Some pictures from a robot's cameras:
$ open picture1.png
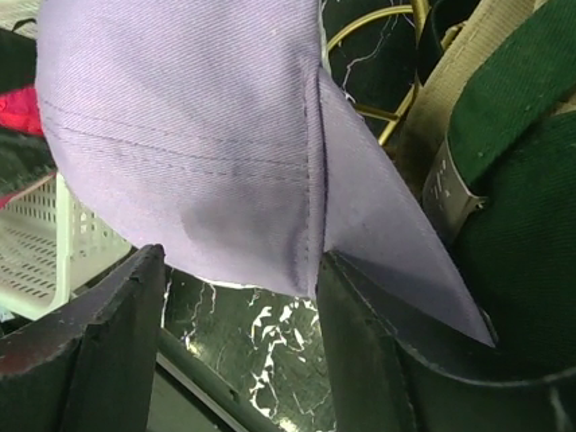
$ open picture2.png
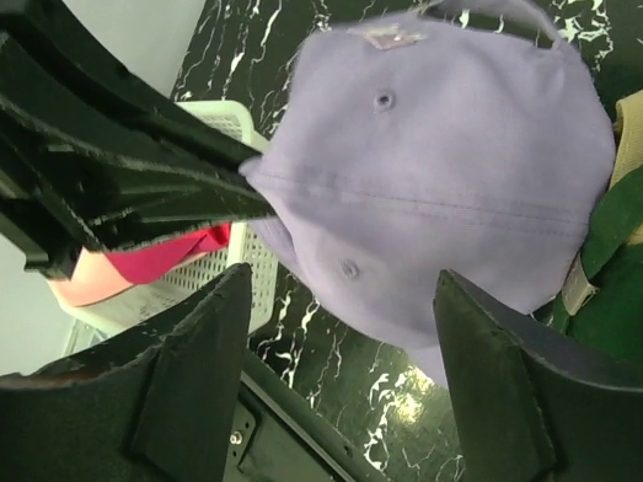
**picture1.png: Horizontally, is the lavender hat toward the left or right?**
left

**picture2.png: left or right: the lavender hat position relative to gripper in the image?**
right

